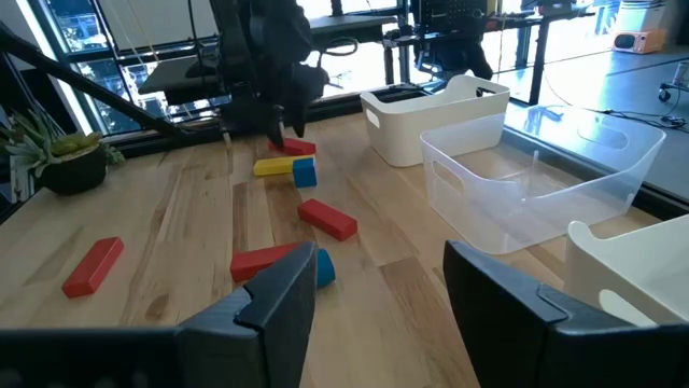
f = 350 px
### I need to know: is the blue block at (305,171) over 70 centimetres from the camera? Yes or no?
No.

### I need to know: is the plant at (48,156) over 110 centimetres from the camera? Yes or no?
No.

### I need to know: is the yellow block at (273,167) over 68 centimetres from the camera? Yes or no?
No.

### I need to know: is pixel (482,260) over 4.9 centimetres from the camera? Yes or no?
Yes.

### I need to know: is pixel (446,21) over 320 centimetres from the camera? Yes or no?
No.

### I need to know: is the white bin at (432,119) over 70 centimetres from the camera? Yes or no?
No.

